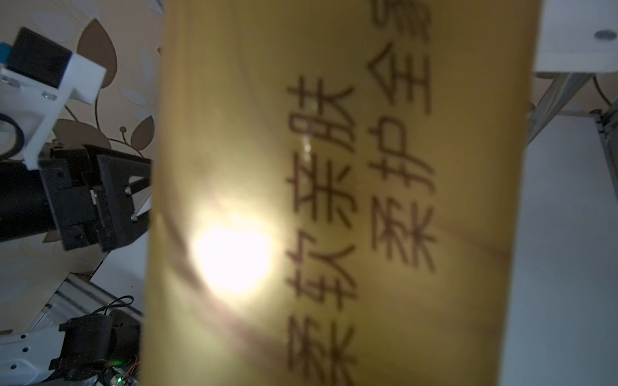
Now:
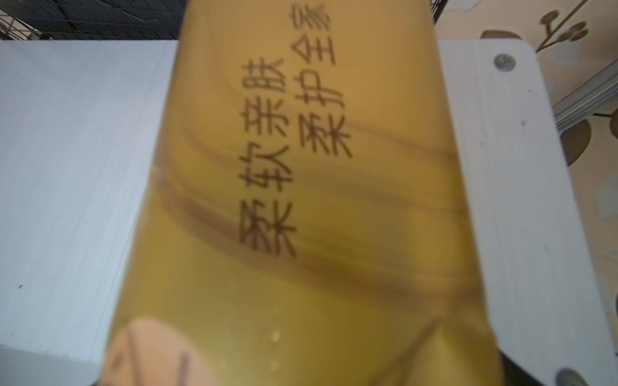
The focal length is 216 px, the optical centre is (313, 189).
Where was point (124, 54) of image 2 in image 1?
out of view
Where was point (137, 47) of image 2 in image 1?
out of view
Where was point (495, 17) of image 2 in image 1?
out of view
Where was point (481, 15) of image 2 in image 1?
out of view
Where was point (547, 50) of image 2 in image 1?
out of view
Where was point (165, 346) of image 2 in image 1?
moved
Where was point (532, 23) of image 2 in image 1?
out of view
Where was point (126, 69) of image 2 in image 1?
out of view
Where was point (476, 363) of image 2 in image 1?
on the gripper
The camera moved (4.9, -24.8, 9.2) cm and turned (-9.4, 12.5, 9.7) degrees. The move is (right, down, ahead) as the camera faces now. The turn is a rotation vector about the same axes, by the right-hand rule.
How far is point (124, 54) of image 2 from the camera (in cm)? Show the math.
In image 1: out of view, so can't triangulate
Depth by eye ≈ 16.8 cm
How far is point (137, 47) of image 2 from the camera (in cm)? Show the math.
In image 1: out of view, so can't triangulate
Depth by eye ≈ 16.9 cm
